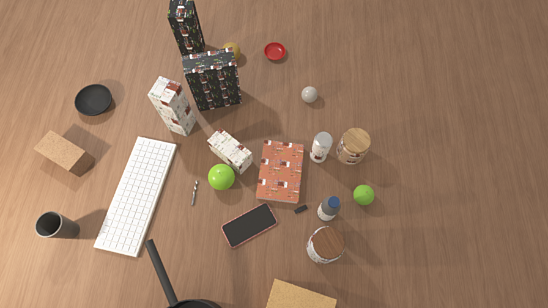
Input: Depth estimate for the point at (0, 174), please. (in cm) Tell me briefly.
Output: In this image, the depth of the point at (0, 174) is roughly 105.3 cm.
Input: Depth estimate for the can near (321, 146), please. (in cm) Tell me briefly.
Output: In this image, the depth of the can near (321, 146) is roughly 96.2 cm.
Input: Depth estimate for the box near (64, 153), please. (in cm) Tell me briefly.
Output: In this image, the depth of the box near (64, 153) is roughly 101.2 cm.
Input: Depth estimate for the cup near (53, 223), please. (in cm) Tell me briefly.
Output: In this image, the depth of the cup near (53, 223) is roughly 94.7 cm.
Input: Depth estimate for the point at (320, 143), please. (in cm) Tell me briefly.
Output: In this image, the depth of the point at (320, 143) is roughly 96.2 cm.
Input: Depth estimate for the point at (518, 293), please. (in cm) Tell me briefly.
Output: In this image, the depth of the point at (518, 293) is roughly 94.7 cm.
